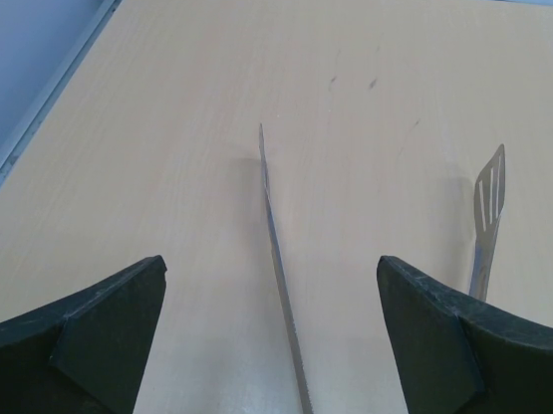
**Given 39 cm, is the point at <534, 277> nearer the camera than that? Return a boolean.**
true

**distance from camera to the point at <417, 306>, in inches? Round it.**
Roughly 4 in from the viewpoint.

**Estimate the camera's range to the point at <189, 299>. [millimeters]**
It's 225 mm away.

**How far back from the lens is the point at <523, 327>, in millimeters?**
76 mm or so.

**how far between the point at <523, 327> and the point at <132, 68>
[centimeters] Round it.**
I get 35 cm.

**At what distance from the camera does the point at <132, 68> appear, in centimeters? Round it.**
Maybe 34 cm.

